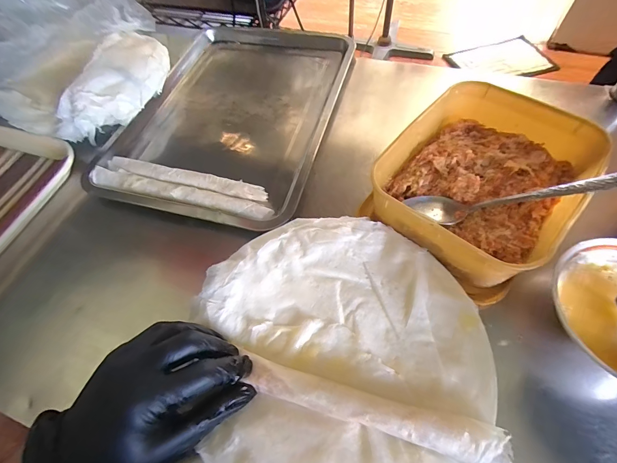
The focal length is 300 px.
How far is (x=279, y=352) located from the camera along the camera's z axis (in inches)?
10.31

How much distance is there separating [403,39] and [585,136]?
205.6 cm

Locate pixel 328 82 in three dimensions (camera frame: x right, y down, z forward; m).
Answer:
(0.030, -0.225, 0.460)

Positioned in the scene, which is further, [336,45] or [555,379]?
[336,45]

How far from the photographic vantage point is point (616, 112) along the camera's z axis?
1.349ft

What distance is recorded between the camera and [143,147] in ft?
1.475

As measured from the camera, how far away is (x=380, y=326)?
264 millimetres

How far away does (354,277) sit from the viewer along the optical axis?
28.5 centimetres

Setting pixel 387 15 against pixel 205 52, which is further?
pixel 387 15

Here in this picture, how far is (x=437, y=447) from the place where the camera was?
20.5cm

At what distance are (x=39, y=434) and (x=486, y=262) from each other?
0.337m

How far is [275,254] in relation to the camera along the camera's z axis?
0.989 ft

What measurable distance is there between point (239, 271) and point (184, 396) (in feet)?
0.385

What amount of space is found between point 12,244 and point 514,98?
608mm

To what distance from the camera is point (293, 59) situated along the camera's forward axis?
20.18 inches

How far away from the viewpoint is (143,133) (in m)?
0.452

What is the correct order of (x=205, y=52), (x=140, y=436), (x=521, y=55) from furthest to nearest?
(x=521, y=55)
(x=205, y=52)
(x=140, y=436)

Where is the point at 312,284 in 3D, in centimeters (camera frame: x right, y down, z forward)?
(0.3, 5.0, 28.6)

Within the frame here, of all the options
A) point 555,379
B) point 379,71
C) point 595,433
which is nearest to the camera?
point 595,433

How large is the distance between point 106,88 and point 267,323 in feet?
1.281

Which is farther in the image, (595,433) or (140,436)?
(595,433)

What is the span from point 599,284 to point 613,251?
0.033m

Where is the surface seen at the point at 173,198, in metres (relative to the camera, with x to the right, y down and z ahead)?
(-0.162, -0.040, 0.365)
